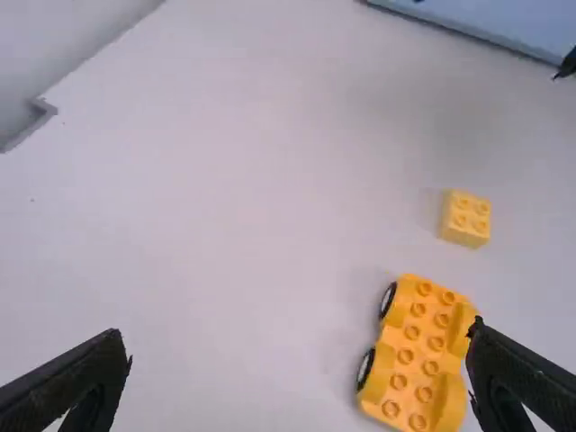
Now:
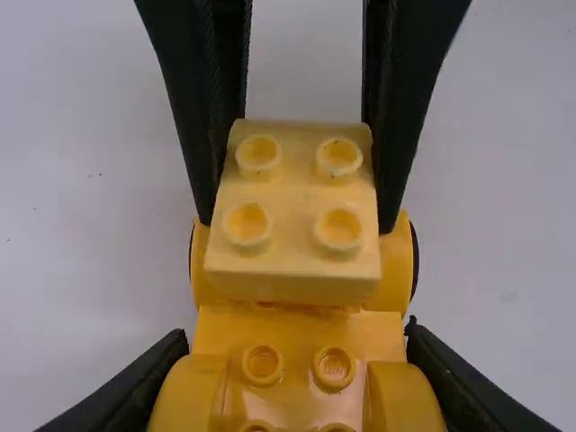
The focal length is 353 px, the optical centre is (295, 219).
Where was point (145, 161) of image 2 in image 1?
[354, 230]
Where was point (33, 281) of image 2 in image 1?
[301, 277]
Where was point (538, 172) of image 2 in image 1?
[559, 315]
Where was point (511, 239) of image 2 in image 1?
[525, 344]
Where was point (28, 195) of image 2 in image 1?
[298, 230]
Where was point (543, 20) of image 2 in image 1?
out of view
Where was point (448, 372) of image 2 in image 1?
on the gripper
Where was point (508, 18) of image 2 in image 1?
out of view
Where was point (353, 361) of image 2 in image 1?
[437, 367]
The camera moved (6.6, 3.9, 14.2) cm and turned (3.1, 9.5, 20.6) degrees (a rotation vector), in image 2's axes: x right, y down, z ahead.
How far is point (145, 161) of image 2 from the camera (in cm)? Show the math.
In image 1: (354, 230)
Lens distortion: small
Corrected for the turn = (354, 230) rotated by (-3.1, -9.5, -20.6) degrees = (300, 238)
Disparity in x = 300 - 145 = 155 px
Pixels from centre = 300 - 295 = 5 px
Depth = (focal length * move right - pixels from centre * move ahead) / disparity = (353 * 6.6 - 5 * 14.2) / 155 = (2329.8 - 71) / 155 = 2258.8 / 155 = 14.6 cm
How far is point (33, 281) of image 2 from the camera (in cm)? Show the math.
In image 1: (301, 277)
Lens distortion: small
Corrected for the turn = (301, 277) rotated by (-3.1, -9.5, -20.6) degrees = (267, 301)
Disparity in x = 267 - 33 = 234 px
Pixels from centre = 267 - 295 = -28 px
Depth = (focal length * move right - pixels from centre * move ahead) / disparity = (353 * 6.6 - (-28) * 14.2) / 234 = (2329.8 - (-397.6)) / 234 = 2727.4 / 234 = 11.7 cm
